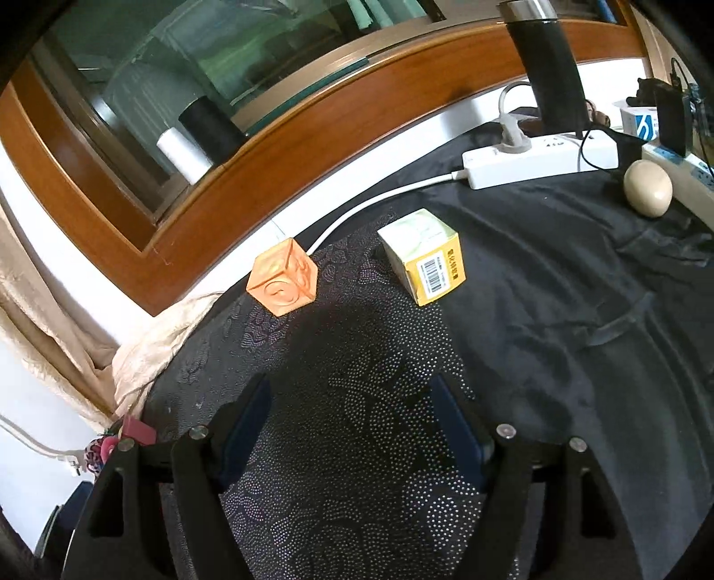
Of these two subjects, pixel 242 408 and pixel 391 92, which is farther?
pixel 391 92

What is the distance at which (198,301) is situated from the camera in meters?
0.446

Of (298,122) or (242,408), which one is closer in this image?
(242,408)

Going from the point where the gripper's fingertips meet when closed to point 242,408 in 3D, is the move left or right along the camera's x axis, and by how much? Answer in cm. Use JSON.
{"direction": "left", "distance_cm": 4.0}

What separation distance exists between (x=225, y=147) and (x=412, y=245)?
305 millimetres

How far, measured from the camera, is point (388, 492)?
129mm

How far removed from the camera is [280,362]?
249 mm

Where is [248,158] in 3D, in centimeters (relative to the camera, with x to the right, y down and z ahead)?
(-14.4, -20.3, 32.5)

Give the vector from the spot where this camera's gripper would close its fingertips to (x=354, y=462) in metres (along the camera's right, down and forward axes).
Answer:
(0.001, 0.063, 0.022)

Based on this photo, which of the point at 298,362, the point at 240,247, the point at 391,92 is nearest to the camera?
the point at 298,362

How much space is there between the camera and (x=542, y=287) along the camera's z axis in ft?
0.496

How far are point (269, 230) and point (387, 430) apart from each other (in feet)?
1.156

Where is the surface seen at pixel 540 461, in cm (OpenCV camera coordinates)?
(5.7, 4.7, 5.8)

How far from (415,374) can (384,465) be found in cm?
6.1

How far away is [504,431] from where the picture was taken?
7.0 centimetres

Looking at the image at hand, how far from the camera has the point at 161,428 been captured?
30.7 centimetres

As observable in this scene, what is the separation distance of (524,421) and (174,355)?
1.677 ft

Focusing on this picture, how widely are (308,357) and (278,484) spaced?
111 millimetres

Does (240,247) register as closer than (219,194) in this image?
No

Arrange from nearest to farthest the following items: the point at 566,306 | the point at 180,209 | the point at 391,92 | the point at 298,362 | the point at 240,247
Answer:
the point at 566,306
the point at 298,362
the point at 391,92
the point at 180,209
the point at 240,247

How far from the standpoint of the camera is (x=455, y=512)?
0.103m

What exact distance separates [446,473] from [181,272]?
47.4 centimetres

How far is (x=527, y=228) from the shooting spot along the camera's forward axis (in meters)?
0.185

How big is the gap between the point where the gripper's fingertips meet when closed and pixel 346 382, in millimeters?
70

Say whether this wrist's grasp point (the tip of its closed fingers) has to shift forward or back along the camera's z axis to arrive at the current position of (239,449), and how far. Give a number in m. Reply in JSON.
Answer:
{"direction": "back", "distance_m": 0.055}

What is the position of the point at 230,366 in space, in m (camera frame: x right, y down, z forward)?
(-0.140, 0.072, 0.291)

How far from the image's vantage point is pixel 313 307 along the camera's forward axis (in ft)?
0.898
